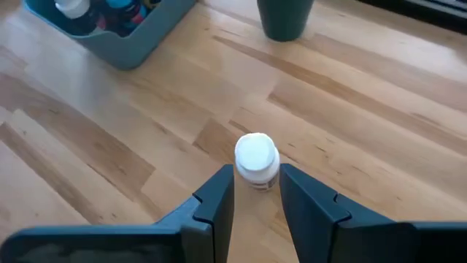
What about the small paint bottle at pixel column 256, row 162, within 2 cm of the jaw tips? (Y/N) N
